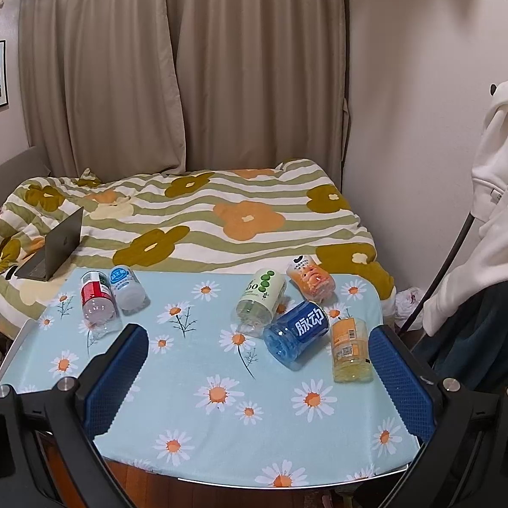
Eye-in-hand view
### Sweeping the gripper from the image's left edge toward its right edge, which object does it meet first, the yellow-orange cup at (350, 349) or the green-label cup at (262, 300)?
the green-label cup

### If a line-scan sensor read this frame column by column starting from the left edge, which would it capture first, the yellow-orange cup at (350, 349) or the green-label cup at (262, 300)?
the green-label cup

